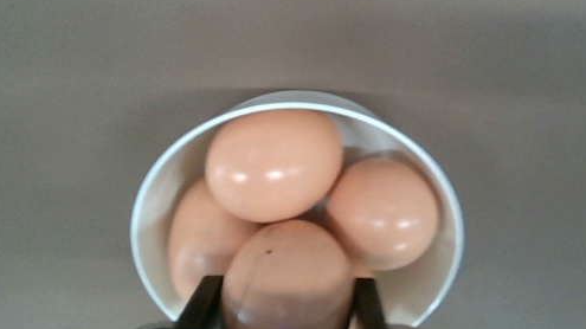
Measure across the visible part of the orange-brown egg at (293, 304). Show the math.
True size ≈ 3.8 cm
Edges: (223, 304), (349, 304)
Size in pixels = 349 − 223 = 126 px
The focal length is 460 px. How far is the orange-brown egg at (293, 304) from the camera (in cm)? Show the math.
Depth = focal length × true size / size in pixels = 460 × 3.8 / 126 = 13.9 cm
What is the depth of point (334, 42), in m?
0.181
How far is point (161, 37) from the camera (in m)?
0.180
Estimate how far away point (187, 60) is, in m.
0.184
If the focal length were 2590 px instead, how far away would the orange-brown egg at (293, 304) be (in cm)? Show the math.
Depth = focal length × true size / size in pixels = 2590 × 3.8 / 126 = 78.1 cm
